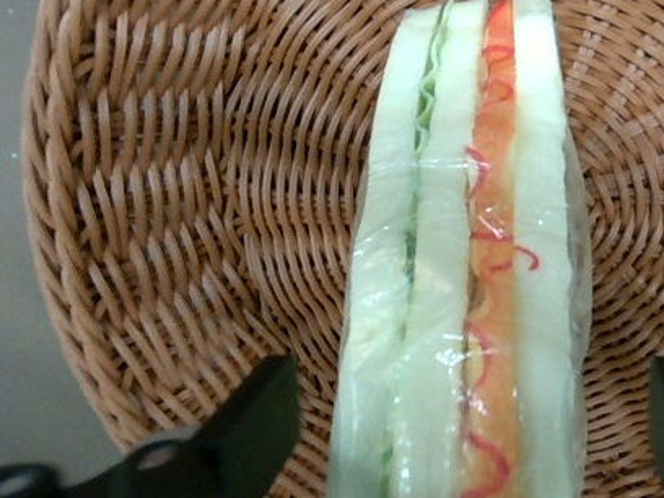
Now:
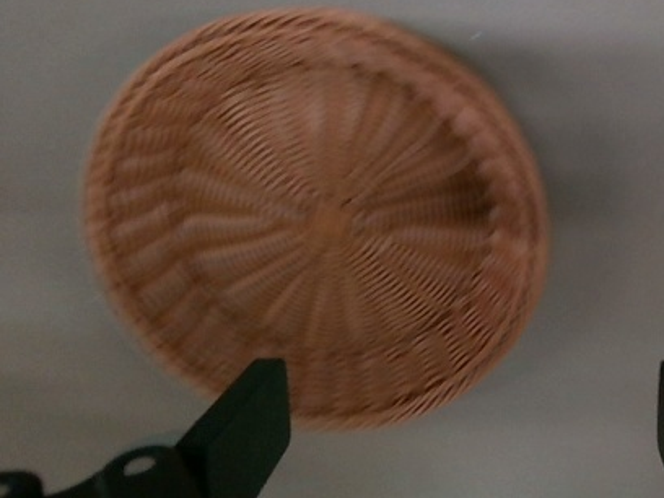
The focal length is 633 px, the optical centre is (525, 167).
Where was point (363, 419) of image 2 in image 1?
out of view
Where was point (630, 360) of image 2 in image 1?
out of view
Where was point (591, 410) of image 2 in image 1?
out of view
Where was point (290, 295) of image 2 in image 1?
hidden
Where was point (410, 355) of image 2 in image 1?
out of view
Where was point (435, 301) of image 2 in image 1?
[630, 433]
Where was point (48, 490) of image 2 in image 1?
on the gripper
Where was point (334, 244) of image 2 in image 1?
hidden
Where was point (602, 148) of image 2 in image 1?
out of view
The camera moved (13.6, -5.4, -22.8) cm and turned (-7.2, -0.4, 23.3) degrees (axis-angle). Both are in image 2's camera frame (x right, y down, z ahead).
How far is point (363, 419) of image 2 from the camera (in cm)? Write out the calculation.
Match in image 1: out of view, so can't triangulate
Estimated depth ≈ 44.5 cm
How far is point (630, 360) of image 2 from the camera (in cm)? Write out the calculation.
Match in image 1: out of view, so can't triangulate
Estimated depth ≈ 50.8 cm
